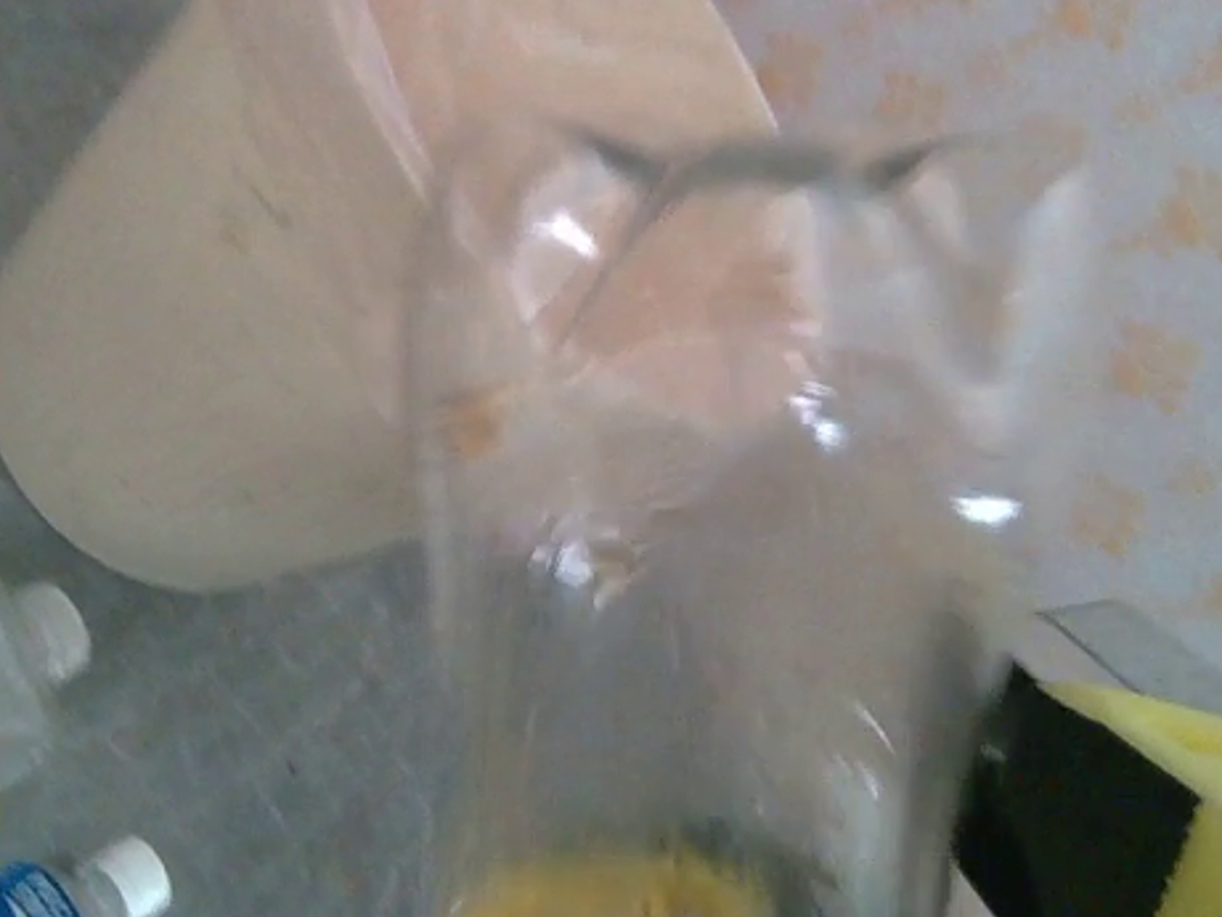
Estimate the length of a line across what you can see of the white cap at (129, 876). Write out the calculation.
Physical span ~ 3.4 cm
Endpoints: (106, 847), (160, 916)
Span in pixels = sqrt((160 - 106)**2 + (916 - 847)**2) = 88 px
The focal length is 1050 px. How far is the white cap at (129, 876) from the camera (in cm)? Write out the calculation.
Distance from the camera = focal length * physical span / span in pixels = 1050 * 3.4 / 88 = 40.6 cm
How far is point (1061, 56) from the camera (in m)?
0.640
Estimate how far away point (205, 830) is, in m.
0.471
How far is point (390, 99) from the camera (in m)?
0.264
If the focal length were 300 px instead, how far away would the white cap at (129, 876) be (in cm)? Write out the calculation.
Distance from the camera = focal length * physical span / span in pixels = 300 * 3.4 / 88 = 11.6 cm
